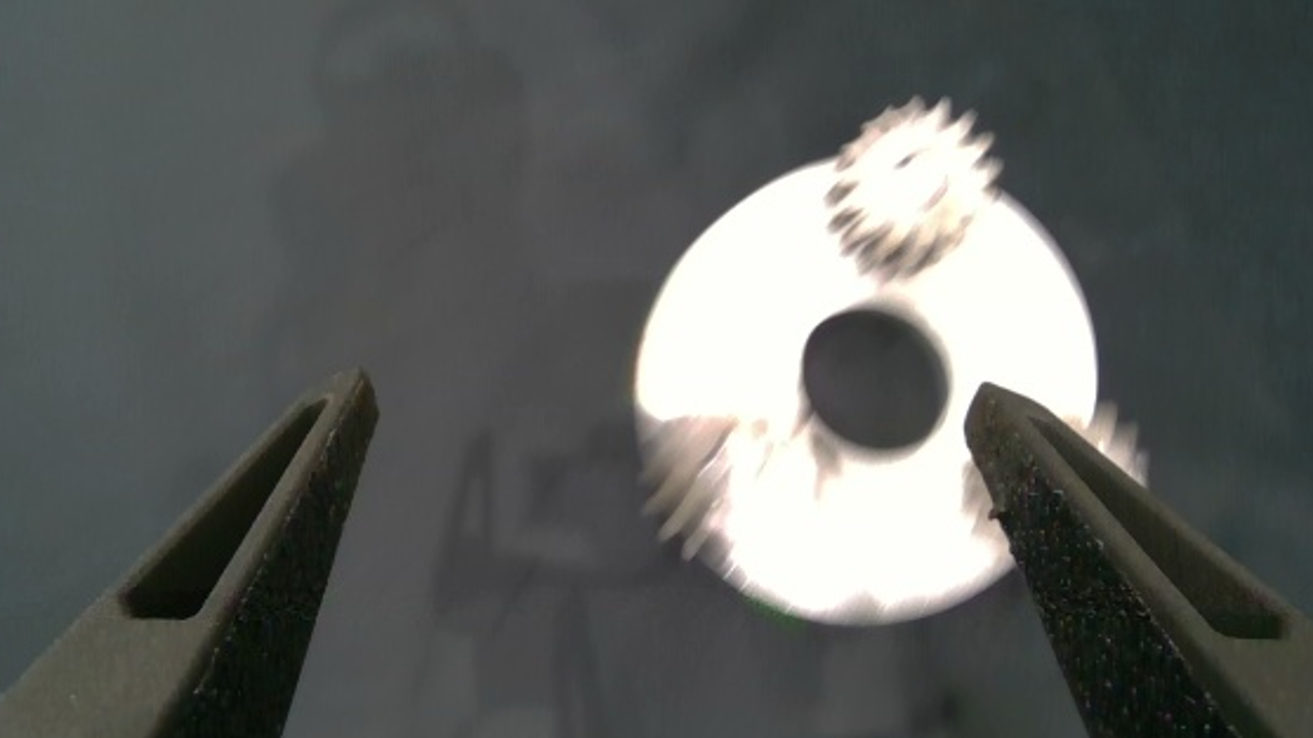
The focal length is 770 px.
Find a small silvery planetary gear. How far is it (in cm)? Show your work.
Pixel: (915, 173)
Edges: (860, 134), (960, 234)
Span in the image = √((960 − 860)² + (234 − 134)²) = 141 px
Actual span ≈ 4.3 cm
Distance = focal length × actual span / span in the image = 770 × 4.3 / 141 = 23.5 cm
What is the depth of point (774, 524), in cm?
23.1
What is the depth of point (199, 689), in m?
0.07
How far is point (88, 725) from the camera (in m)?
0.06
